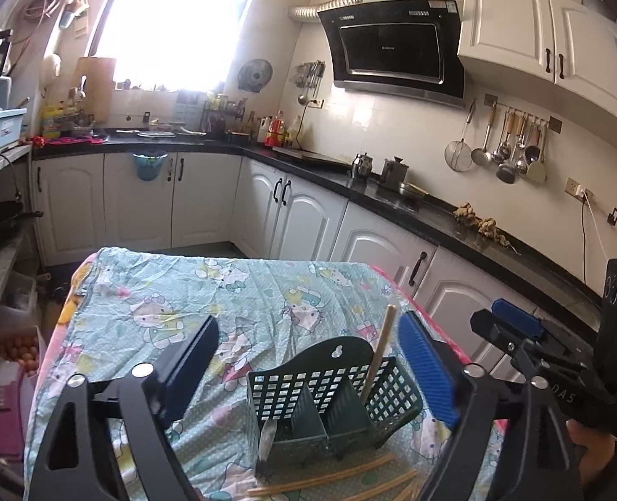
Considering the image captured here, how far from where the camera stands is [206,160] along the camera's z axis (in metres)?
1.329

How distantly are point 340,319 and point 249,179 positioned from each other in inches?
46.38

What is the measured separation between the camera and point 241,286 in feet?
1.737

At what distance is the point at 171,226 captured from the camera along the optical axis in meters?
1.375

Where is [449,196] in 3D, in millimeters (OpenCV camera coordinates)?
(731, -280, 1181)

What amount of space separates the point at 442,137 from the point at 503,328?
4.385 ft

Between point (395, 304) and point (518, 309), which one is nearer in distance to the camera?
point (518, 309)

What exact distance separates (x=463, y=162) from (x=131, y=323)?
1414 millimetres

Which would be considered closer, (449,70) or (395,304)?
(395,304)

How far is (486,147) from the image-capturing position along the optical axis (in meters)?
0.984

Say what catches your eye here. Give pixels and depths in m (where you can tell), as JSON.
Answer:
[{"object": "desk", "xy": [263, 287], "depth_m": 0.545}, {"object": "loose chopstick", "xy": [323, 479]}, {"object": "green caddy", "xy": [330, 400], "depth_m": 0.280}]

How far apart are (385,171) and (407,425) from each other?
118.7 centimetres

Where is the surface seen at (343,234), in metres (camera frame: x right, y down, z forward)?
(0.139, -0.065, 1.029)

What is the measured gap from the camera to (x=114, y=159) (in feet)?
3.130

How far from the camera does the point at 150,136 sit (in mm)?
1154

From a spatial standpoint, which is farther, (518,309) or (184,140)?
(184,140)

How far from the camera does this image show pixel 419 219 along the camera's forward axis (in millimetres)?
791

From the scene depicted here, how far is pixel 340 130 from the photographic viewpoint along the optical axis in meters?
1.624
